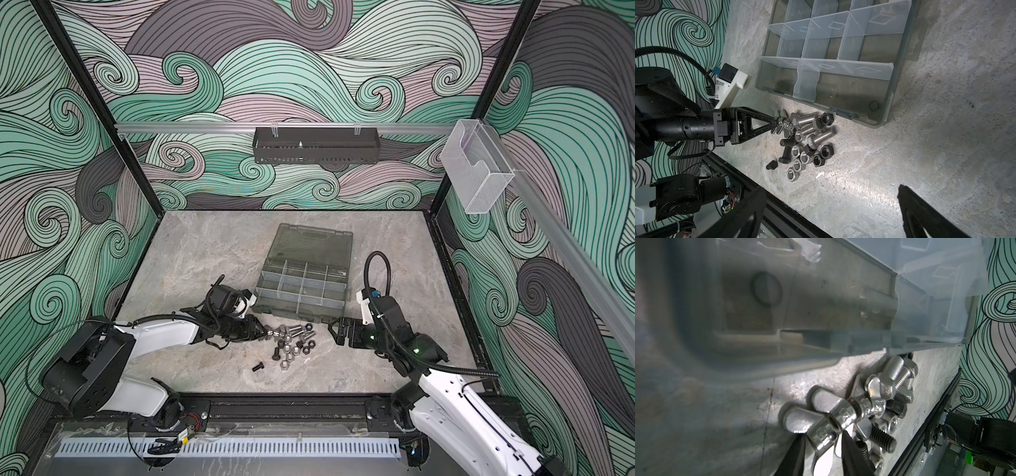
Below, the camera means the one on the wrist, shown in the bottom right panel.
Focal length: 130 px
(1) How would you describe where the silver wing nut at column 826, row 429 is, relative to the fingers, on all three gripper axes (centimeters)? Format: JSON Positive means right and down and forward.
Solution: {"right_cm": 0.3, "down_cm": -0.7, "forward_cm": 0.0}
